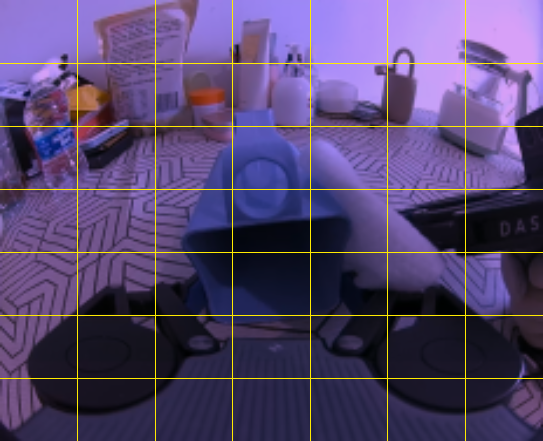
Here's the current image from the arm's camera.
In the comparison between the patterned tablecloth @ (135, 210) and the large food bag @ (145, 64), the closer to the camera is the patterned tablecloth.
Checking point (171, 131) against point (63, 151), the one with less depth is point (63, 151).
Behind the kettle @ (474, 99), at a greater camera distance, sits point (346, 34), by 15.4 cm.
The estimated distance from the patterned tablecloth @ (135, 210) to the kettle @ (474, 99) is 56.2 cm.
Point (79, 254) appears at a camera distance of 16.5 cm.
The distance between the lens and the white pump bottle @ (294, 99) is 37.4 cm.
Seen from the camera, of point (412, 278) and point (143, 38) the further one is point (143, 38).
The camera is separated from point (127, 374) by 4.4 cm.
